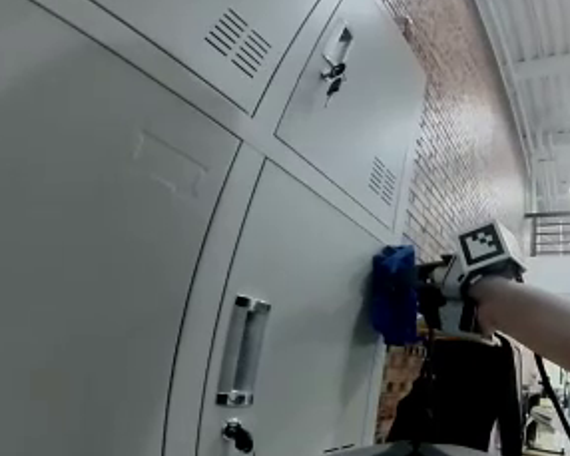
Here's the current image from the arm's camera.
lens-to-door seen at (303, 315) distance: 348 millimeters
shallower of the spot at (421, 70) and the cloth seen at (393, 293): The cloth seen at (393, 293)
the spot at (433, 273) distance from lens: 382 millimeters
camera depth of the spot at (477, 156): 2368 millimeters
distant one of the spot at (435, 104), the spot at (391, 148): The spot at (435, 104)
viewer distance to the spot at (206, 305): 280 millimeters
distance camera to the spot at (469, 86): 2403 millimeters
Euclidean distance the spot at (391, 148) to the spot at (433, 273): 253 millimeters
